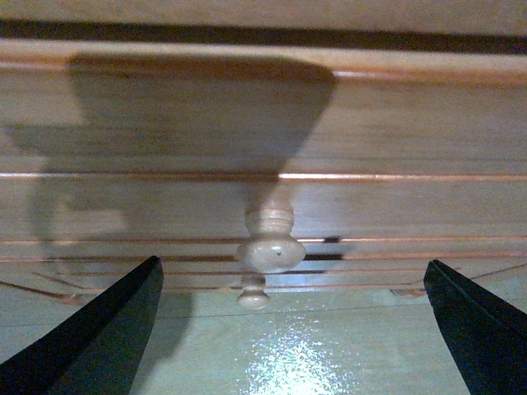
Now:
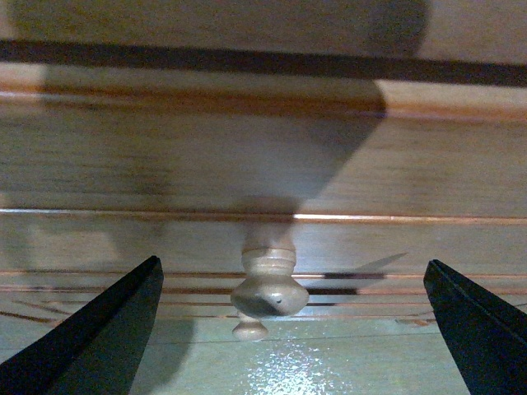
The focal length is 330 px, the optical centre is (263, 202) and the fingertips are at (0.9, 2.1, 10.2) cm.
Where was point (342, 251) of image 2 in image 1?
[335, 212]
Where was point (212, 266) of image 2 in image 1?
[216, 230]
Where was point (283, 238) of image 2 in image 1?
[281, 198]
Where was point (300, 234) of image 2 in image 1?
[295, 193]
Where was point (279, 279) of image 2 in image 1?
[279, 236]
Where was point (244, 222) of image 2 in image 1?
[244, 185]
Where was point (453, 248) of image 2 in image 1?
[435, 207]
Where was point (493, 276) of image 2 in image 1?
[479, 238]
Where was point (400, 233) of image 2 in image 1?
[386, 191]
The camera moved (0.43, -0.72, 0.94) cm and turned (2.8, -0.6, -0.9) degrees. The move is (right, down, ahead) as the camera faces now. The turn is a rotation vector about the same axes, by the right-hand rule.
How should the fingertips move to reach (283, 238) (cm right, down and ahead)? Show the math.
In image 1: (281, 198)
Lens distortion: small
Without the rotation = (281, 198) rotated by (-2.8, 0.6, 0.9) degrees = (284, 214)
Parallax in y = 214 - 238 = -24 px
Pixels from centre = 214 - 202 = 12 px
Depth = (focal length · move down - pixels from centre · move ahead) / parallax = (330 · (-0.72) - 12 · 0.94) / (-24) = (-237.6 - 11.28) / (-24) = -248.88 / (-24) = 10.4 cm
Right of the camera = (x - centre x) · depth / focal length = (283 - 263) · 10.4 / 330 = 0.6 cm
Down from the camera = (y - centre y) · depth / focal length = (238 - 202) · 10.4 / 330 = 1.1 cm
From the fingertips = (right, down, depth) - fingertips = (0.6, 1.1, 10.4) - (0.9, 2.1, 10.2) = (-0.3, -1.0, 0.2) cm
Would closing now pinch that exact spot? maybe
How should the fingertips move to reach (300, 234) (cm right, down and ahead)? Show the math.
In image 1: (295, 193)
Lens distortion: small
Without the rotation = (295, 193) rotated by (-2.8, 0.6, 0.9) degrees = (298, 210)
Parallax in y = 210 - 234 = -24 px
Pixels from centre = 210 - 202 = 8 px
Depth = (focal length · move down - pixels from centre · move ahead) / parallax = (330 · (-0.72) - 8 · 0.94) / (-24) = (-237.6 - 7.52) / (-24) = -245.12 / (-24) = 10.2 cm
Right of the camera = (x - centre x) · depth / focal length = (300 - 263) · 10.2 / 330 = 1.1 cm
Down from the camera = (y - centre y) · depth / focal length = (234 - 202) · 10.2 / 330 = 1.0 cm
From the fingertips = (right, down, depth) - fingertips = (1.1, 1.0, 10.2) - (0.9, 2.1, 10.2) = (0.2, -1.1, 0.0) cm
Would closing now pinch that exact spot? maybe
